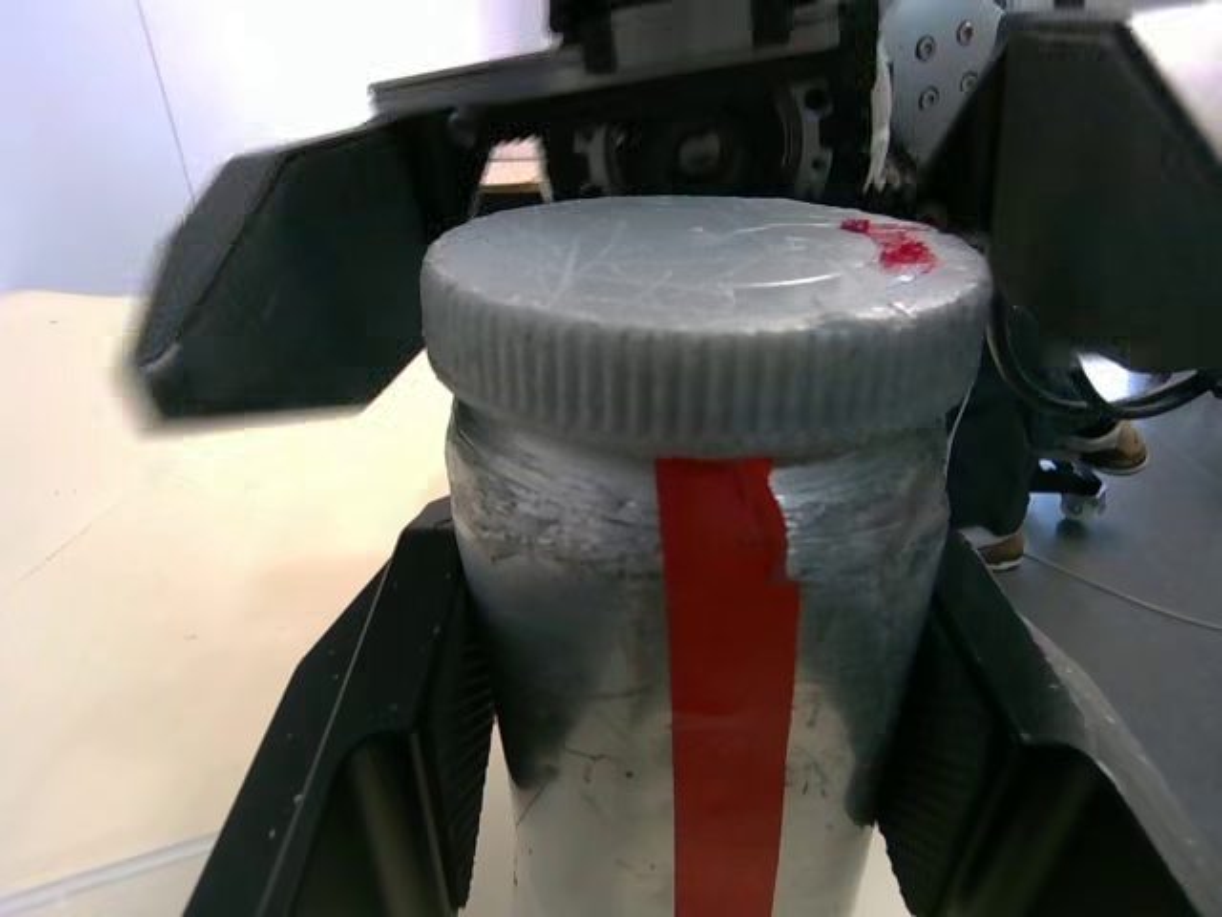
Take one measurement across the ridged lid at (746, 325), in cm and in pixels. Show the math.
Real size: about 4.4 cm
Edge pixels: (424, 325), (982, 325)
Size in pixels = 982 - 424 = 558 px
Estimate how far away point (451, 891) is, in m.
0.070
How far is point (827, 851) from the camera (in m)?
0.073
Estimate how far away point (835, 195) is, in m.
0.113
